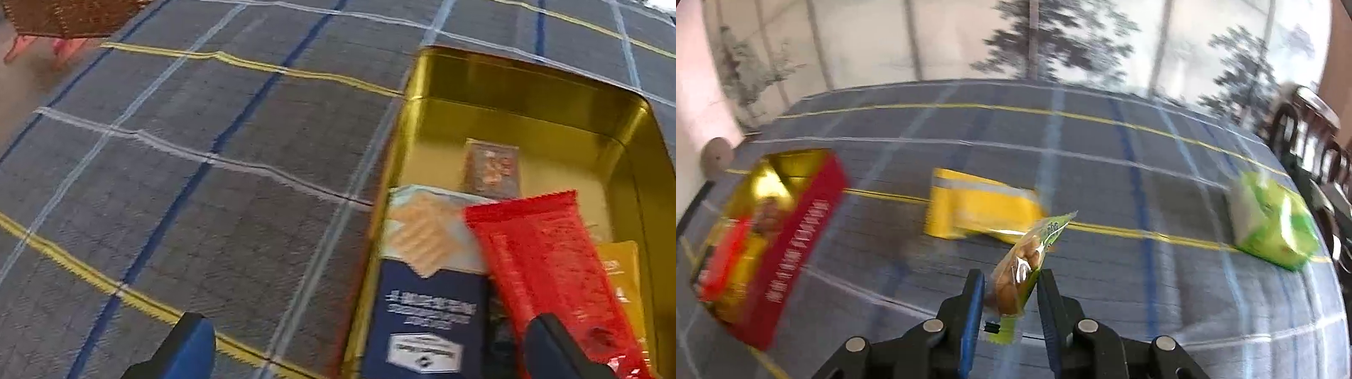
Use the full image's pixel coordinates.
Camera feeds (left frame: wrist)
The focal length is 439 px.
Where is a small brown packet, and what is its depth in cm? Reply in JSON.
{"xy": [489, 166], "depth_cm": 25.5}
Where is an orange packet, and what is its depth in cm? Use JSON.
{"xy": [619, 263], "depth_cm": 19.3}
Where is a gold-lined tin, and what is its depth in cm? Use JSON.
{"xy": [527, 86], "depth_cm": 29.7}
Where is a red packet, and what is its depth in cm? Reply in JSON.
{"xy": [555, 263], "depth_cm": 18.1}
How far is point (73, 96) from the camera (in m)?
0.34
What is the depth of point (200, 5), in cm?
43.1
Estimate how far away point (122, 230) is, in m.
0.25
